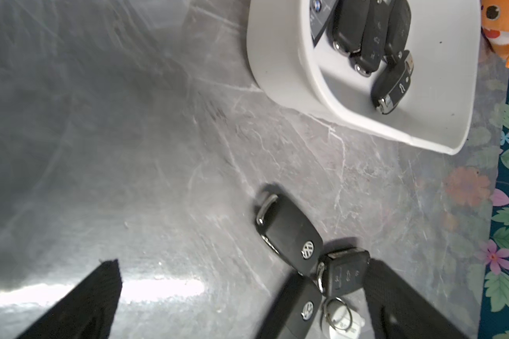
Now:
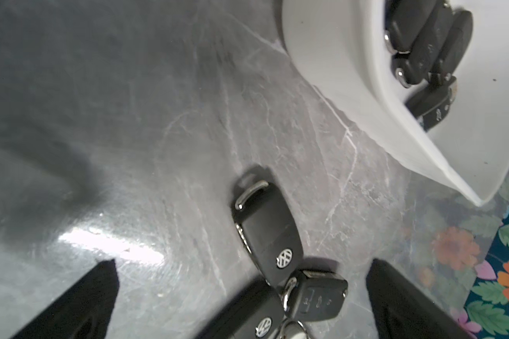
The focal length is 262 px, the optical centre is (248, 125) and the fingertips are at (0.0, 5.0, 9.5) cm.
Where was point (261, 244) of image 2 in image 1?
[285, 245]
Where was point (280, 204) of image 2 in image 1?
[291, 208]
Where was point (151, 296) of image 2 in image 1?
[213, 314]
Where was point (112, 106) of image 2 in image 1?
[147, 182]
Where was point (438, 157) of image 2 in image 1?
[398, 134]
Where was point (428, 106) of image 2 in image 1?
[391, 84]
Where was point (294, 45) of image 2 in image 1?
[264, 84]
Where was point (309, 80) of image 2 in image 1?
[284, 105]
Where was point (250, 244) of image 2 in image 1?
[277, 247]
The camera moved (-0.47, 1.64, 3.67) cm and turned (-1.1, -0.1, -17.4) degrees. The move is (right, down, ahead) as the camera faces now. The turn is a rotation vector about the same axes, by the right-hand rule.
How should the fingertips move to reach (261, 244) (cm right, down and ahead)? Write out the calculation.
Same point in image 1: (285, 245)
Lens distortion: small, but non-square pixels can throw off triangulation
Depth ≈ 15.4 cm
Right of the camera ≈ 0.8 cm
Down from the camera ≈ 6.6 cm
Offset = (right, down, depth) - fingertips = (0.8, 6.6, 15.4) - (0.0, 5.0, 9.5) = (0.8, 1.6, 5.9) cm
If I closed now, would that point be between the fingertips? no
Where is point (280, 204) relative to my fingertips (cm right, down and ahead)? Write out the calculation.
Same point in image 1: (291, 208)
Lens distortion: small, but non-square pixels can throw off triangulation
Depth ≈ 15.6 cm
Right of the camera ≈ 1.9 cm
Down from the camera ≈ 4.4 cm
Offset = (right, down, depth) - fingertips = (1.9, 4.4, 15.6) - (0.0, 5.0, 9.5) = (1.9, -0.6, 6.1) cm
If I closed now, would that point be between the fingertips? no
